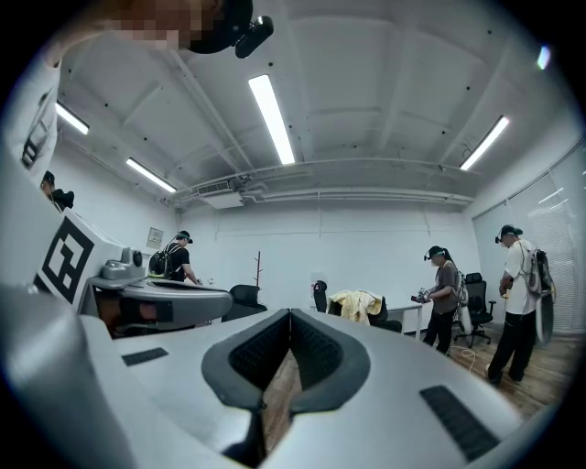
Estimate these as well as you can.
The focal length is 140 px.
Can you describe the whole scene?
The view looks over a pale gripper with black jaws into a white-walled room with a wood-look floor and long ceiling lights. Several people wearing dark headgear stand around the room, some with backpacks. There are also office chairs, a white table and a yellow cloth draped near the middle.
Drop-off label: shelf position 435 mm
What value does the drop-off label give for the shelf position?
435 mm
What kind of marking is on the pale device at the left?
A black and white square marker
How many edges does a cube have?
12
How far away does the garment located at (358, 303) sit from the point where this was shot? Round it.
The z-distance from the camera to the garment located at (358, 303) is 0.6 meters.
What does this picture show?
A fisheye view past a gripper's dark jaws into a white room where several people wearing headgear are standing.
